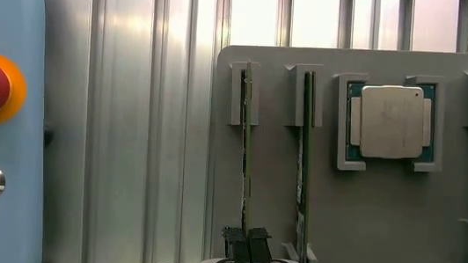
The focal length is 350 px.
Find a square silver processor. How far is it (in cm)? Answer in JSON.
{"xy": [391, 116], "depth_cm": 20.5}
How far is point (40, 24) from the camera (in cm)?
18.8
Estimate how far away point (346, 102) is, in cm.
20.7
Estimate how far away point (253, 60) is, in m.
0.217
